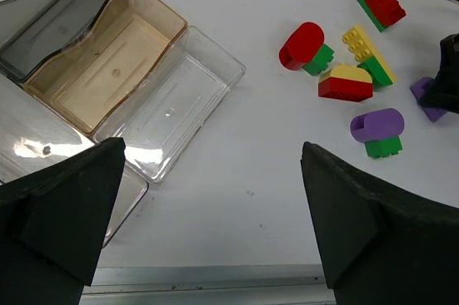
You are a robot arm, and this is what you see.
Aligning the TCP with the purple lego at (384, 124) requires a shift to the right.
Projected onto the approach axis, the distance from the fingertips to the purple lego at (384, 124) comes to 0.177 meters.
